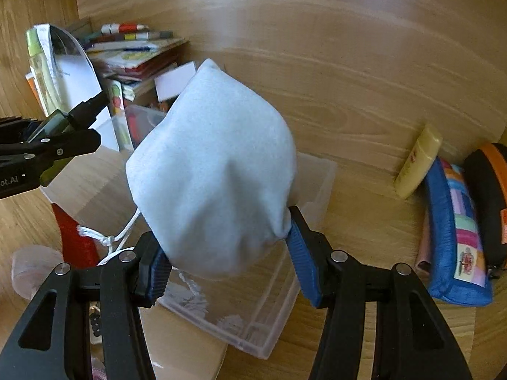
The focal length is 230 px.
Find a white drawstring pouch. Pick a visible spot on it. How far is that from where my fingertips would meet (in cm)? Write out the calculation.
Where the fingertips would meet: at (233, 219), depth ≈ 12.9 cm
White drawstring pouch: at (213, 176), depth ≈ 8.7 cm
Forward = object depth - fingertip depth = 8.7 - 12.9 = -4.2 cm
Right of the fingertips ≈ -0.8 cm
Down from the fingertips ≈ -2.9 cm
Total distance = √(forward² + right² + down²) = √((-4.2)² + (-0.8)² + (-2.9)²) = 5.2 cm
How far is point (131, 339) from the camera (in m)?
0.040
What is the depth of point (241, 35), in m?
0.267
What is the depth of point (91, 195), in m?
0.255
